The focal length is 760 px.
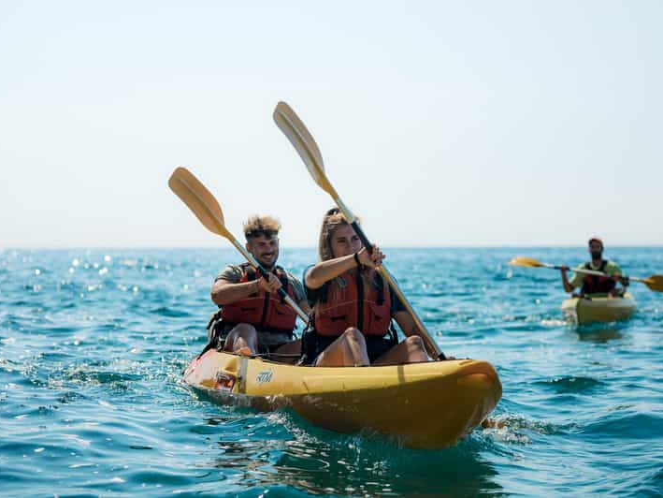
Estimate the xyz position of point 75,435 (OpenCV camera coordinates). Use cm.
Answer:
(-161, 117, 477)

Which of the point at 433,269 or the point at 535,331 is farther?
the point at 433,269

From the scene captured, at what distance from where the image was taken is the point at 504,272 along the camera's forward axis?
33.6 metres

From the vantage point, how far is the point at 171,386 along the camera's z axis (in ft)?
22.1

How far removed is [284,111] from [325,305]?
1.77 metres

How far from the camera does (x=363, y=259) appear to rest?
4.51 meters

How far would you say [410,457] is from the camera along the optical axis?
4298 millimetres

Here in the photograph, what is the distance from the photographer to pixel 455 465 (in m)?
4.26

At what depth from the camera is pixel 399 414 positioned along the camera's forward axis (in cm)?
430

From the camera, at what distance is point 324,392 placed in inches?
183

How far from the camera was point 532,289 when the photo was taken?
21.5 metres

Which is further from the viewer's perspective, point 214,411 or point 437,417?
point 214,411

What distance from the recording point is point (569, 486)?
4077mm

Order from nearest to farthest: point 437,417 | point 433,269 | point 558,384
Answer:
point 437,417
point 558,384
point 433,269

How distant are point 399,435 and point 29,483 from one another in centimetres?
199

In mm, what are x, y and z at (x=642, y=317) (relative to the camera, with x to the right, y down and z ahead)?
(5369, 1185, 13050)

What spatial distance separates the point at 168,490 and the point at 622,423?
11.0 ft

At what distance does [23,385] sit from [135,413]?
1436 millimetres

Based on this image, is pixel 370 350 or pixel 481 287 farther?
pixel 481 287

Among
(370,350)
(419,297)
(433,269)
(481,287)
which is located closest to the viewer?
(370,350)

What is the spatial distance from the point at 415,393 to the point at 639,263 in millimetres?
45856

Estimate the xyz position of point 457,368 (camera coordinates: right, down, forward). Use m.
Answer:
(0.69, 0.65, 4.13)

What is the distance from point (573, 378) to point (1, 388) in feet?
16.9
